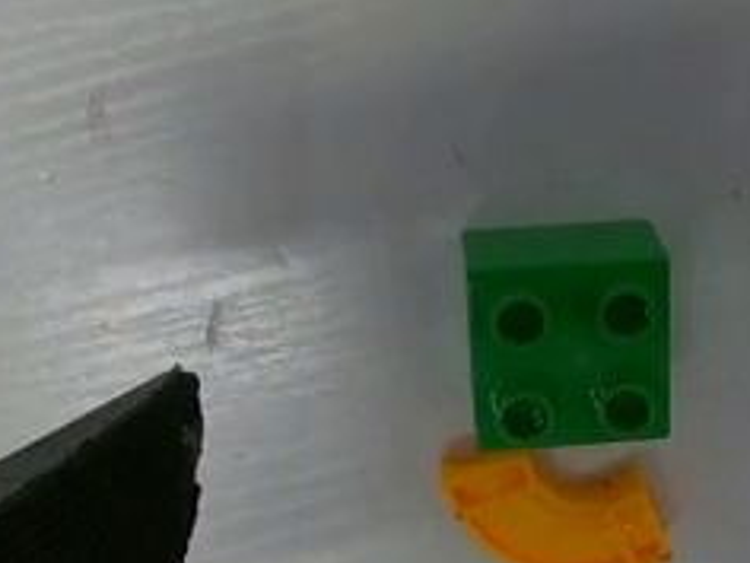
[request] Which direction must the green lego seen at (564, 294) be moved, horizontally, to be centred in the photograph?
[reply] Left
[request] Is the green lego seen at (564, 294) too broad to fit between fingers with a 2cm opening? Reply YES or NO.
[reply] YES
